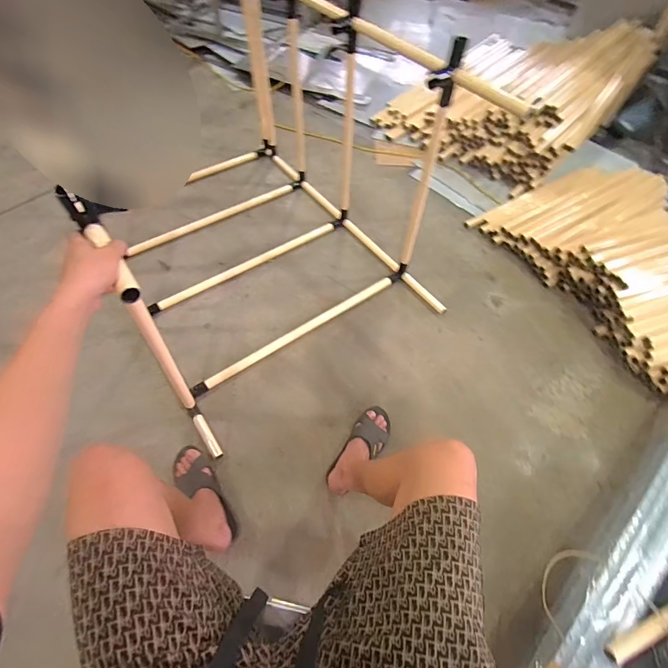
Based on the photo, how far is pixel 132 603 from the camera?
0.422m

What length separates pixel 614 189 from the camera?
157.2 centimetres

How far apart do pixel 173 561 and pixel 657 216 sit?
73.77 inches

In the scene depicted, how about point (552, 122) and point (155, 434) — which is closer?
point (155, 434)

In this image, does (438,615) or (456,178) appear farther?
(456,178)

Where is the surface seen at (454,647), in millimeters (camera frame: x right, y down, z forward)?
(135, 350, 431)

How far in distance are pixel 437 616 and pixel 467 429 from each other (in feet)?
2.312

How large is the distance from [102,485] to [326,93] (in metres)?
2.363

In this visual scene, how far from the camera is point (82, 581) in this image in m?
0.433

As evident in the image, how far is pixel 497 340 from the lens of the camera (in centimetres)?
127.8

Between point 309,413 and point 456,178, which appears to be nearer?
point 309,413

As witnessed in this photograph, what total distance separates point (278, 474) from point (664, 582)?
846 mm

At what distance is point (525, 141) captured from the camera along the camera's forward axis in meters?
1.607

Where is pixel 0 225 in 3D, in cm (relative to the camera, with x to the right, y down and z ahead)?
(-129.5, -42.1, 146.7)

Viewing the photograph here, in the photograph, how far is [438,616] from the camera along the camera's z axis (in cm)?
44.5

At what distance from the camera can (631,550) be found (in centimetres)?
79.5

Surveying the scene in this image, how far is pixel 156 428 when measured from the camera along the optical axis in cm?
105.6

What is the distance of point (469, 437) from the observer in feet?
3.567

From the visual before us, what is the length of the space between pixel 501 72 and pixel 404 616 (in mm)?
2692

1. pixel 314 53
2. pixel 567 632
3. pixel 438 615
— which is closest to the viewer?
pixel 438 615

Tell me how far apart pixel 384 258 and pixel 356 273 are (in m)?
0.126

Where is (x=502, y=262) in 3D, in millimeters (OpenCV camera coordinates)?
(652, -278, 1487)

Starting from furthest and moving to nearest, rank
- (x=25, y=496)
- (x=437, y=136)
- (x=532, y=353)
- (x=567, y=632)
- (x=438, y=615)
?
1. (x=437, y=136)
2. (x=532, y=353)
3. (x=567, y=632)
4. (x=438, y=615)
5. (x=25, y=496)
